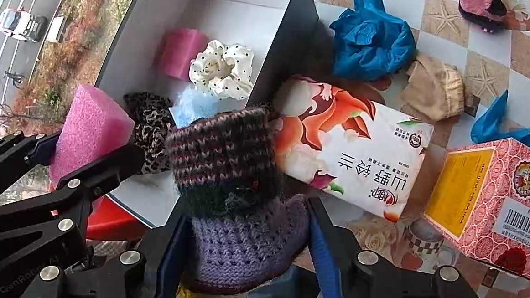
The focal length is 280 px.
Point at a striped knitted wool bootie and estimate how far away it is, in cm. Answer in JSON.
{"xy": [231, 184], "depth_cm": 9.1}
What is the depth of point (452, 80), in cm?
22.2
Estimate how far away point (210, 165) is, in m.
0.092
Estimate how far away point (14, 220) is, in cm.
9.3
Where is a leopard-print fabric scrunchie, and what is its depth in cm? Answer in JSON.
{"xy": [150, 125], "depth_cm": 33.5}
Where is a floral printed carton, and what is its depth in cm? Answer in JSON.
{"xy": [350, 148], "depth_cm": 23.0}
